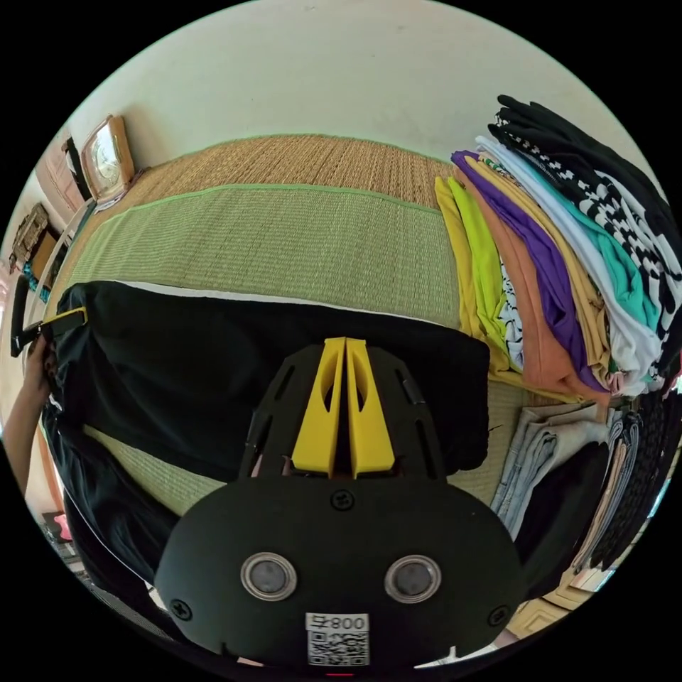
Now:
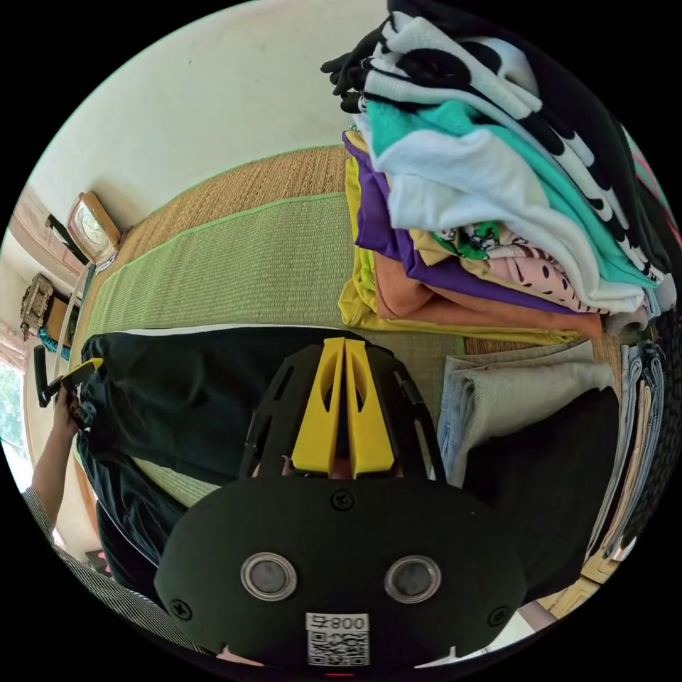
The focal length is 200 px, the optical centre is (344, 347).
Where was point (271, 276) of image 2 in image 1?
[368, 282]
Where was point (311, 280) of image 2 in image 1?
[417, 303]
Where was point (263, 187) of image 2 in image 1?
[340, 167]
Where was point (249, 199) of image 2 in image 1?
[324, 174]
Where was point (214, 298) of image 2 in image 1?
[279, 284]
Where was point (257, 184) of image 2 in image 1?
[332, 161]
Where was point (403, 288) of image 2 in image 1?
[558, 367]
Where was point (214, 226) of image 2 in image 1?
[275, 190]
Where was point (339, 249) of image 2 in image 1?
[443, 276]
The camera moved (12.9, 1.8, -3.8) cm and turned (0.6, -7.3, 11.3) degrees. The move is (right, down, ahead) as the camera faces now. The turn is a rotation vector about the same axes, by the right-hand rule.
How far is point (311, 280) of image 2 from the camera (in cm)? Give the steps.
Match in image 1: (417, 303)
Lens distortion: small
With the camera's turn undone = (417, 303) rotated by (-0.6, 7.3, -11.3) degrees = (436, 286)
Shift in x = 436 - 311 = 125 px
Pixels from centre = 436 - 344 = 92 px
Depth = (focal length * move right - pixels from centre * move ahead) / shift = (200 * 12.9 - 92 * (-3.8)) / 125 = (2580 - (-349.6)) / 125 = 2929.6 / 125 = 23.4 cm
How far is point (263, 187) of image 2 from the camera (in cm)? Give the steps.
Match in image 1: (340, 167)
Lens distortion: too large to triangulate
Depth ≈ 30.1 cm
